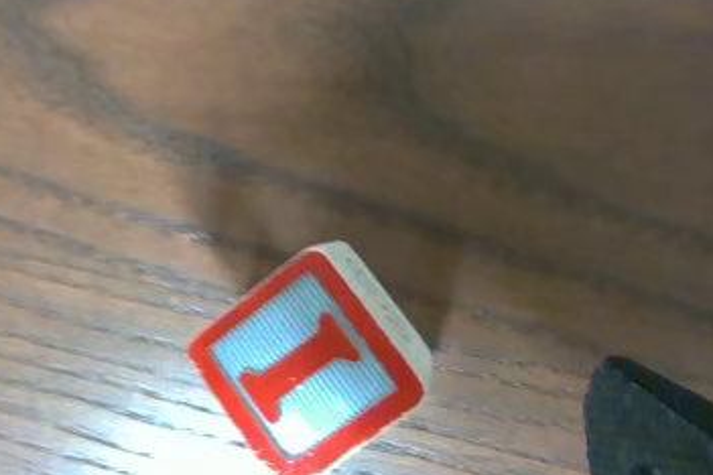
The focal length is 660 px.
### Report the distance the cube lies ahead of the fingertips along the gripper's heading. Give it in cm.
1.2 centimetres

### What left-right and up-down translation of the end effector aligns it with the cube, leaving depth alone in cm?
0.8 centimetres to the right, then 0.0 centimetres up

